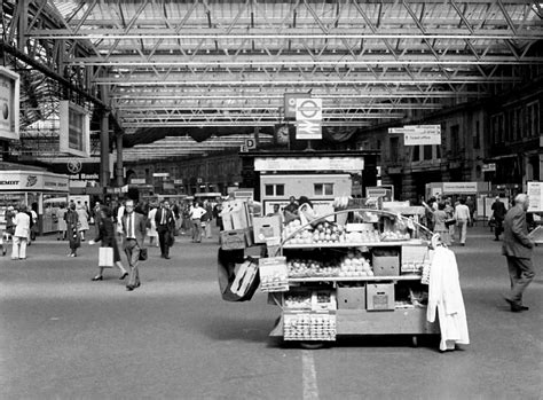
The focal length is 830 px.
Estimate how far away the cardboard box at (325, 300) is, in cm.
904.7
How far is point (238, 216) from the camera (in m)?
9.523
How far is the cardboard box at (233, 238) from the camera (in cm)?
935.9
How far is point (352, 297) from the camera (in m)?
9.051
